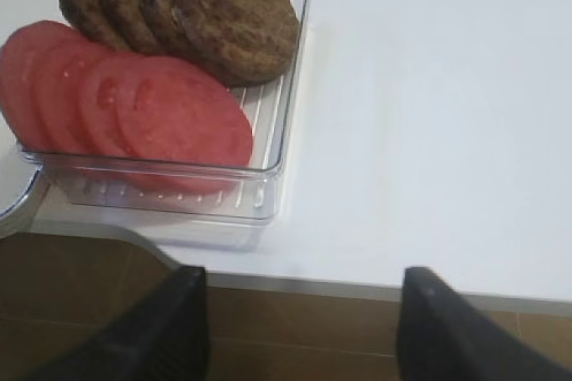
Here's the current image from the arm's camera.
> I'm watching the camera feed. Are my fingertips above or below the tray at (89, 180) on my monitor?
below
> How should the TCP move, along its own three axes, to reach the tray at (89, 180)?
left 11.4 cm / down 3.6 cm / forward 17.8 cm
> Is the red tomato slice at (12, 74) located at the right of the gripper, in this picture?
no
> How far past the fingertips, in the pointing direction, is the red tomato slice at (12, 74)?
17.5 cm
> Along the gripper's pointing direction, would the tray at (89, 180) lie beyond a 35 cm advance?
no
